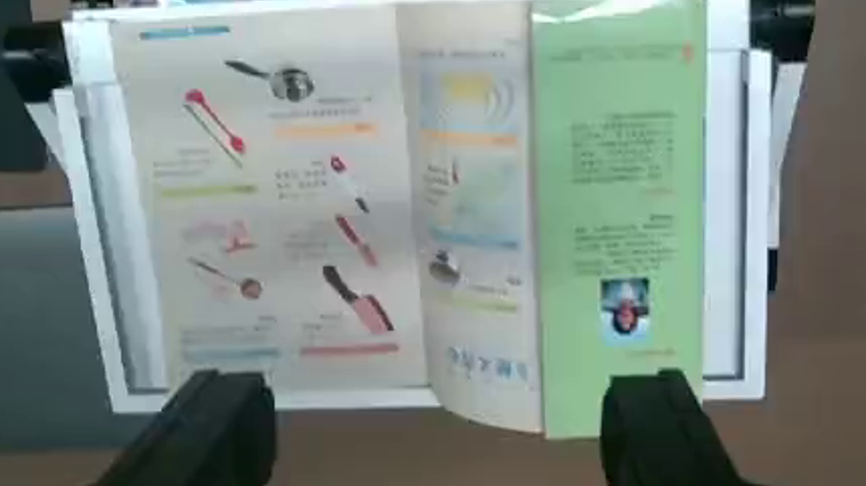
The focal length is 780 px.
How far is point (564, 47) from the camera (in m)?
0.386
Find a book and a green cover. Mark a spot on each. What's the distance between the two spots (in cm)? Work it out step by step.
Book: at (433, 196), depth: about 43.9 cm
Green cover: at (616, 67), depth: about 39.0 cm
Offset in the image plane: about 11.7 cm
Depth offset = 43.9 - 39.0 = 4.9 cm
Total distance = sqrt(offset in the image plane^2 + depth offset^2) = sqrt(11.7^2 + 4.9^2) = 12.7 cm
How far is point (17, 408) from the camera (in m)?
0.640
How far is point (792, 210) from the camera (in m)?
0.582
